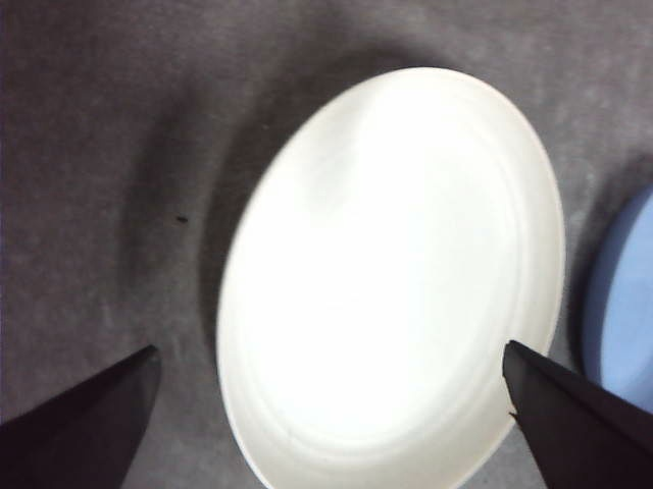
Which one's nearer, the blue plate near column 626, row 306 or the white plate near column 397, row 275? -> white plate
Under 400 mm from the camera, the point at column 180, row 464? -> yep
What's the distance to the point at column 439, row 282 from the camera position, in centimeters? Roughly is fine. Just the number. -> 25
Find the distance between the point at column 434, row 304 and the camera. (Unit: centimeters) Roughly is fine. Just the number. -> 25
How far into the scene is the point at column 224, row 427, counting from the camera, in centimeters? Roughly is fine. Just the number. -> 19
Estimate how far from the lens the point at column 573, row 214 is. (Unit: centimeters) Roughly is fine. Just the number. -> 31
